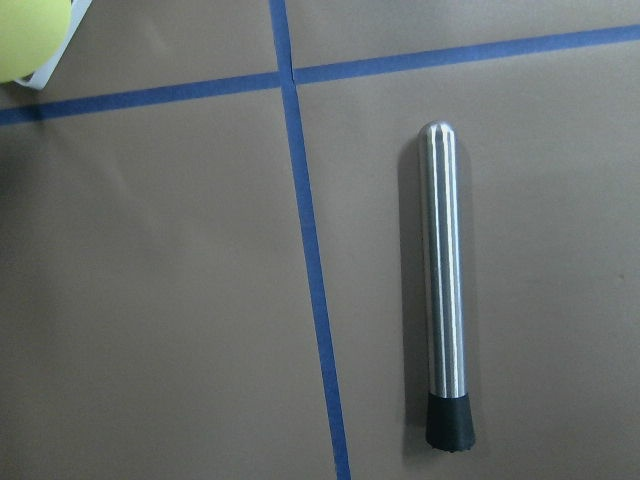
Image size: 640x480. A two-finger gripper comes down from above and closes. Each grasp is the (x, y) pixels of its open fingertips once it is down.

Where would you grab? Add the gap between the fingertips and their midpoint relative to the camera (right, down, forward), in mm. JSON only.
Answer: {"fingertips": [[407, 286], [473, 282]], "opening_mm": 44, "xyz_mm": [79, 28, 308]}

